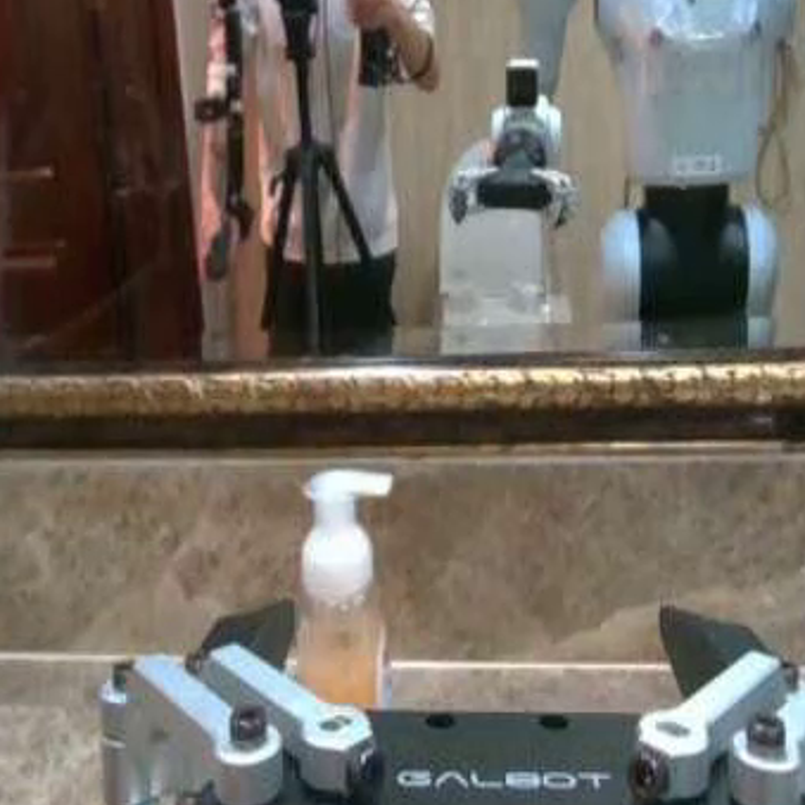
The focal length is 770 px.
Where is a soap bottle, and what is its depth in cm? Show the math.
Position in the image: (343, 635)
Endpoints: (303, 587), (375, 589)
Size in the image = sqrt((375 - 303)**2 + (589 - 587)**2) = 72 px
True size ~ 4.1 cm
Depth = focal length * true size / size in the image = 770 * 4.1 / 72 = 43.8 cm
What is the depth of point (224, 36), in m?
1.580
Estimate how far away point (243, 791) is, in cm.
11.9
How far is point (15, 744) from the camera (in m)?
0.513
